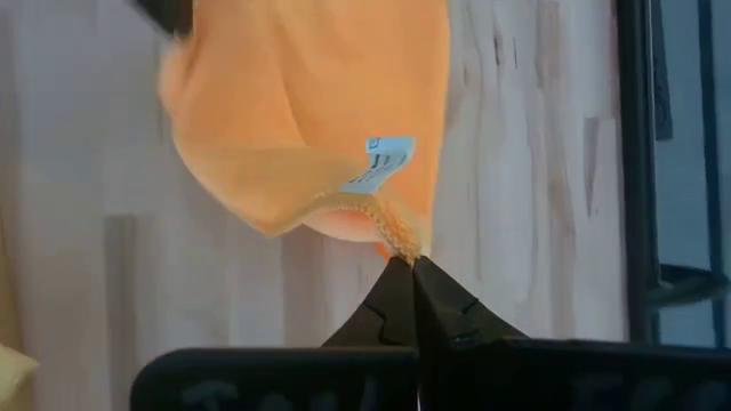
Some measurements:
Measure how far point 138,212 and point 265,307 are from each other. [cm]

12.3 cm

Checking: how far is point 265,307 from my camera right now? [cm]

30.6 cm

distance camera point 138,212
[cm]

28.5 cm

How far from the camera would you say point 268,305 is? [cm]

30.7 cm

Report the depth value at point 125,172. [cm]

28.3 cm

For this image, is point 91,369 less than 50 cm away from the camera? Return a boolean.

true

camera to point 74,292 distance pls
[cm]

27.4 cm

How far does the camera sit from point 127,54? [cm]

28.4 cm

